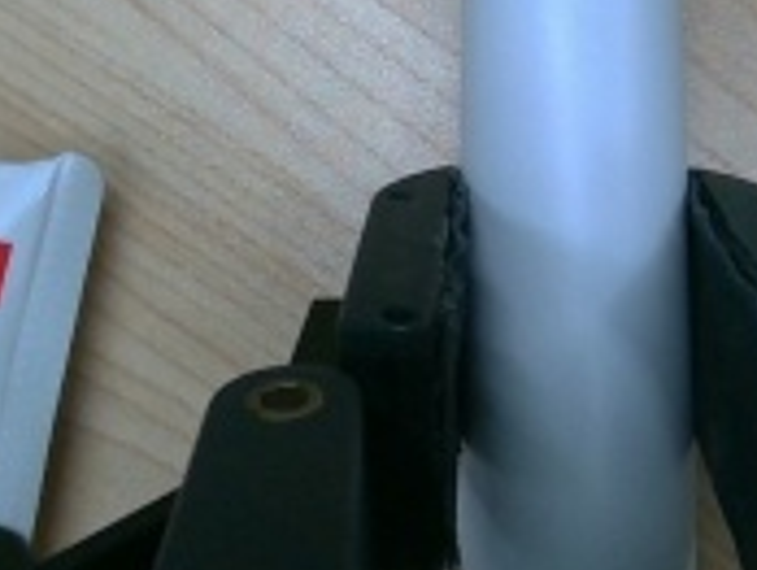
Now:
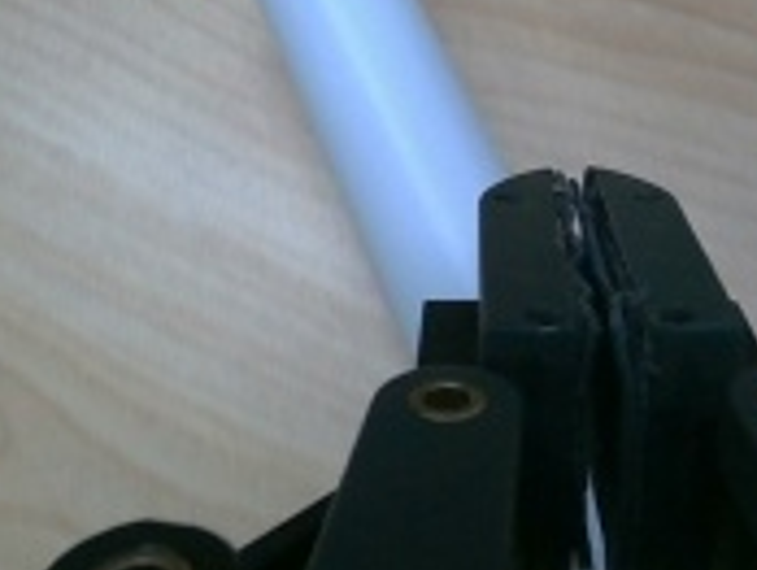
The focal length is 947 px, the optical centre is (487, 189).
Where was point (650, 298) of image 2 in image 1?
on the gripper
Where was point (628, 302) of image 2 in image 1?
on the gripper
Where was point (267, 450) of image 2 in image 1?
out of view
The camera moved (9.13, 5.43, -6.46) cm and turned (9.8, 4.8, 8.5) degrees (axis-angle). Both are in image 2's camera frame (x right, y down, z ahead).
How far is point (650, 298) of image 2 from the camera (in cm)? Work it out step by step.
In image 1: it moves with the camera, so can't triangulate
Depth ≈ 8.0 cm
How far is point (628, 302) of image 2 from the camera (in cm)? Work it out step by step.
In image 1: it moves with the camera, so can't triangulate
Depth ≈ 8.2 cm
